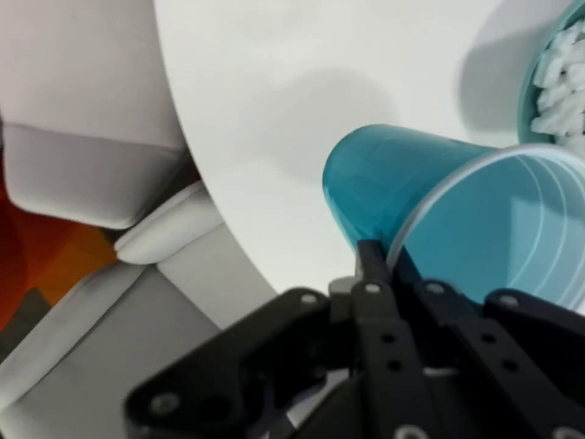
Of point (458, 314) and point (21, 157), the one sitting further away is point (21, 157).
The distance from the camera to point (136, 338) exceeds that to point (556, 53) by 65cm.
Measured in 3D, the distance from point (21, 157) to point (282, 58) is 69cm.
Seen from the camera, point (329, 141) lies at a depth of 41cm.
From where the picture was taken, point (60, 398) is about 82cm away.
